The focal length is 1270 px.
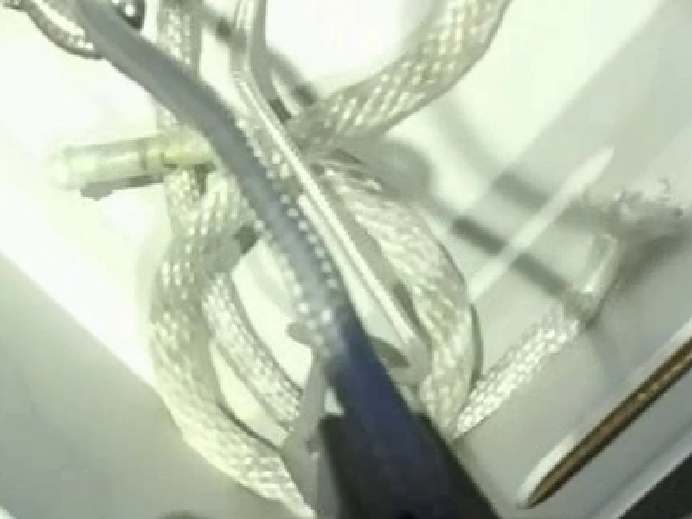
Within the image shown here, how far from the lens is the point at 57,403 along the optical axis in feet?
1.428

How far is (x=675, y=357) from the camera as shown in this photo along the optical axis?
0.403 metres

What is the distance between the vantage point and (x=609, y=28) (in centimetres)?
47.1

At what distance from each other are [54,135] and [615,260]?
0.218m

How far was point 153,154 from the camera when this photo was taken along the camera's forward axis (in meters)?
0.488

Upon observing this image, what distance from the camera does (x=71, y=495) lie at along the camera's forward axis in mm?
387

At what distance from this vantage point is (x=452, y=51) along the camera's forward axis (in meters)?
0.464

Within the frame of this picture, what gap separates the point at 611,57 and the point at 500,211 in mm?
65

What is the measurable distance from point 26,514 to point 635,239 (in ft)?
0.789

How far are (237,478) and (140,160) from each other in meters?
0.129

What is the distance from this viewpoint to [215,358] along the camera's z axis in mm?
493

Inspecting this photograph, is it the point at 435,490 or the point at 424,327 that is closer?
the point at 435,490

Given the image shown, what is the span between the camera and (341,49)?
47.8 centimetres

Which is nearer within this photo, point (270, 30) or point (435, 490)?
point (435, 490)

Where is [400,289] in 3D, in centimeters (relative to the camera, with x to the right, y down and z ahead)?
(1.9, 1.2, 47.5)

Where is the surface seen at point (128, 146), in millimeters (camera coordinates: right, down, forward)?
(-85, -44, 493)

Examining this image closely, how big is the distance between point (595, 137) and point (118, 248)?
184 millimetres

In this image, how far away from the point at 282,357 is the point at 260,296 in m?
0.025

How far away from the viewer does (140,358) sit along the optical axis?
1.668 ft

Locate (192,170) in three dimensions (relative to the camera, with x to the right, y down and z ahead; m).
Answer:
(-0.058, -0.034, 0.482)
